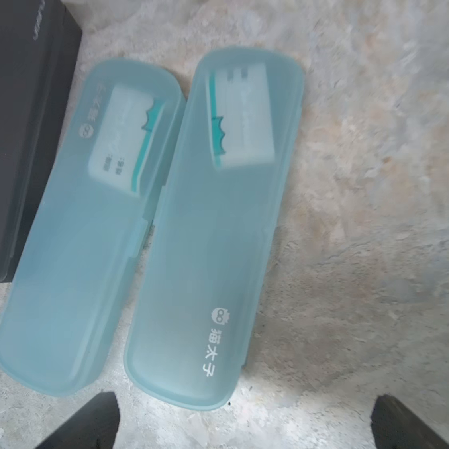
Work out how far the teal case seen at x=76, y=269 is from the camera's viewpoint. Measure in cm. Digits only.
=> 18.7
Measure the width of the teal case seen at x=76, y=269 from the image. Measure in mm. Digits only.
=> 83
